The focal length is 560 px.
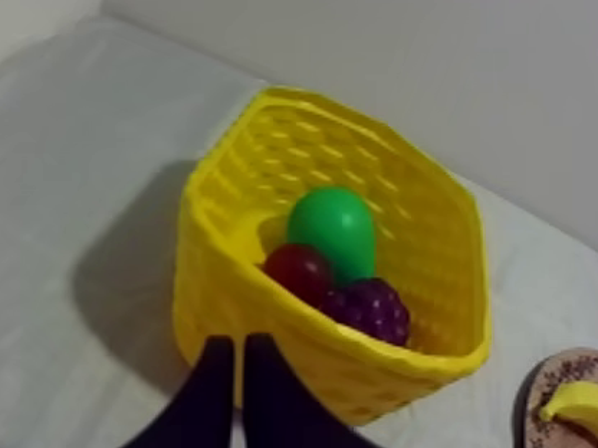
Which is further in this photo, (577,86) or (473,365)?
(577,86)

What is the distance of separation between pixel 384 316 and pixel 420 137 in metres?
0.403

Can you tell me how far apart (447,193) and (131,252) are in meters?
0.235

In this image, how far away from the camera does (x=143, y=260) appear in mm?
358

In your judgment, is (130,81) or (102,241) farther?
(130,81)

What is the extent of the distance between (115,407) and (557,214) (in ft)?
2.013

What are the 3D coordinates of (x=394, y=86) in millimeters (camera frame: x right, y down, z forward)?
(120, -168, 666)

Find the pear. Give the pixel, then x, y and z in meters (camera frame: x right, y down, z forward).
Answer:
(334, 227), at (0.025, 0.003, 0.398)

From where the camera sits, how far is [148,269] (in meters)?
0.355

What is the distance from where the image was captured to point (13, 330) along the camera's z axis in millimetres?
279

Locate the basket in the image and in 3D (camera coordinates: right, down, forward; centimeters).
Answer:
(378, 201), at (6.3, -1.8, 44.0)

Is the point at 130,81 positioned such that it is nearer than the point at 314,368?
No

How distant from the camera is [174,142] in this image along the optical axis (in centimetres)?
47.5

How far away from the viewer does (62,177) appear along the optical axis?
0.392 metres

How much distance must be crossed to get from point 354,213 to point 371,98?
0.316 m

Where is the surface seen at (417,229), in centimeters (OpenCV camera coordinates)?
(9.1, 0.4, 42.1)

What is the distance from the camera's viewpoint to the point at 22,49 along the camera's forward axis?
532mm

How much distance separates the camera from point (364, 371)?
0.250 metres

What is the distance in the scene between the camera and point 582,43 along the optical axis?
23.00 inches
